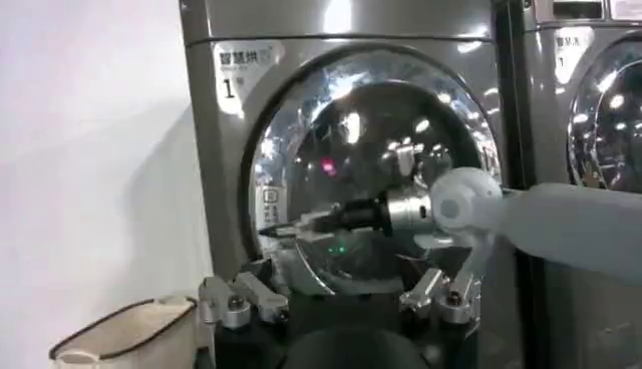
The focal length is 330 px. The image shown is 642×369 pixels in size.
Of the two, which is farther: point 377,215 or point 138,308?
point 138,308

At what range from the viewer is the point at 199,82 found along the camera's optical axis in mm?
559

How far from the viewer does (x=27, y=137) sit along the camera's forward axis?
3.662 ft

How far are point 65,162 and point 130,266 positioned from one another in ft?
1.408

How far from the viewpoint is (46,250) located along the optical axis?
112.9 centimetres

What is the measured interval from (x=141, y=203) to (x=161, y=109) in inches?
14.12

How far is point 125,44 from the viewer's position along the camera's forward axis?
1214 millimetres

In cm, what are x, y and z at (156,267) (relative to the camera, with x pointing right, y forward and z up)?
(-61.2, 124.6, -31.1)

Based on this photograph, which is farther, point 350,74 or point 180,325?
point 180,325

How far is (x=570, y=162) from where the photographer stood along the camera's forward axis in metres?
0.782

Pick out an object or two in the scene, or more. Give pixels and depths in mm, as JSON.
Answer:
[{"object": "door", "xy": [381, 130], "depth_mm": 645}]

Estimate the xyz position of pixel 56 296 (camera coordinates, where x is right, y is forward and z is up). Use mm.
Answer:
(-909, 1139, -386)

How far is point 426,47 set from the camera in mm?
669

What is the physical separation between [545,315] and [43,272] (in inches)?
59.44

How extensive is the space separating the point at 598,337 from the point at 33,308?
5.404ft

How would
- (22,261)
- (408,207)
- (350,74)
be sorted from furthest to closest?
(22,261)
(350,74)
(408,207)

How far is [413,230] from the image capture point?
46.1 centimetres

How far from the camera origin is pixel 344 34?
0.613 m
